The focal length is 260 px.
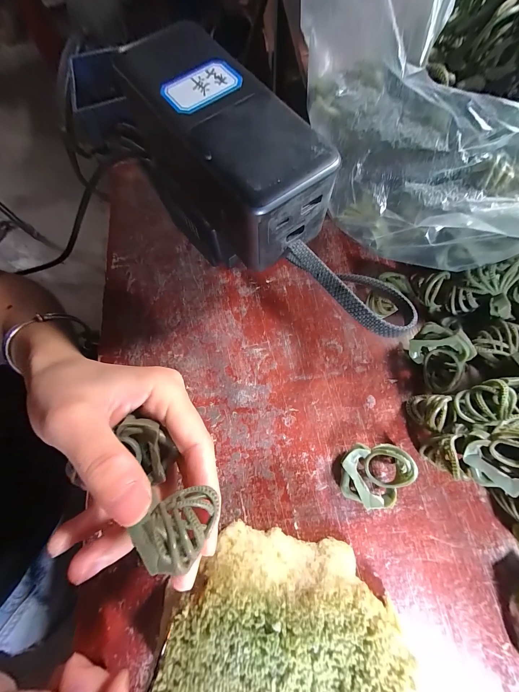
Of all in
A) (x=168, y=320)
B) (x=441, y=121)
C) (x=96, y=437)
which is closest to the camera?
(x=96, y=437)

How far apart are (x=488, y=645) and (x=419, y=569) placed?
0.149ft

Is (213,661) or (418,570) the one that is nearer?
(213,661)

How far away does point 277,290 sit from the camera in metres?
0.206

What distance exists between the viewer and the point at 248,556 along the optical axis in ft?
0.448

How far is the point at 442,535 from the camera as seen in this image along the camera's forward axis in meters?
0.156

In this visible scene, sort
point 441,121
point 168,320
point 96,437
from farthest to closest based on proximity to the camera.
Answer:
point 168,320
point 441,121
point 96,437

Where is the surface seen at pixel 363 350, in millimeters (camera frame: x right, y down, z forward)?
(75, 3, 190)

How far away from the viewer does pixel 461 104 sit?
11.7 cm

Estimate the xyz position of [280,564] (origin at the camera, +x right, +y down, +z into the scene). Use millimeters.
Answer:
(11, 113, 135)

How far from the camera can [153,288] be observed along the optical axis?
20.6 cm

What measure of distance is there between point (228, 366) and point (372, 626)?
0.485 feet

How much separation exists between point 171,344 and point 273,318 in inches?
3.09

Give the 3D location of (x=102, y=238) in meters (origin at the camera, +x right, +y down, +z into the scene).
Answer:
(-0.649, -0.444, 1.086)

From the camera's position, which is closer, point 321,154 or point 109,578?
point 321,154

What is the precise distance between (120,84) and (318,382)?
1.002 metres

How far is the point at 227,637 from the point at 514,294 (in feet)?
0.811

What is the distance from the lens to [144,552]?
11.0 centimetres

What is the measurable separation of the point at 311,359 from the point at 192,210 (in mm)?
128

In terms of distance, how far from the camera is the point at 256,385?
18.5cm

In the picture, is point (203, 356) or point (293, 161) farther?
point (203, 356)

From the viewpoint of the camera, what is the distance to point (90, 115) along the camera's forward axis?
69.9cm

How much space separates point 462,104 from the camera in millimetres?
117
